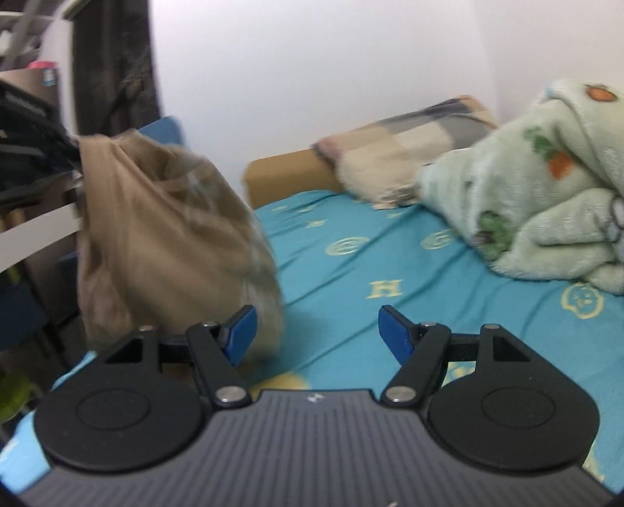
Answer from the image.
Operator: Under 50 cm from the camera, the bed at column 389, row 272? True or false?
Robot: true
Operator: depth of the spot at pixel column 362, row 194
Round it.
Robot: 84 cm
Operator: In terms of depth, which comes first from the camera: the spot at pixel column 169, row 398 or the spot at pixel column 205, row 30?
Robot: the spot at pixel column 169, row 398
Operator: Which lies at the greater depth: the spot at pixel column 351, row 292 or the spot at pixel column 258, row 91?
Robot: the spot at pixel column 258, row 91
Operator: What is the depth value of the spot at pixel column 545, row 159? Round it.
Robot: 27 cm
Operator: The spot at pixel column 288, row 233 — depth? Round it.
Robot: 70 cm
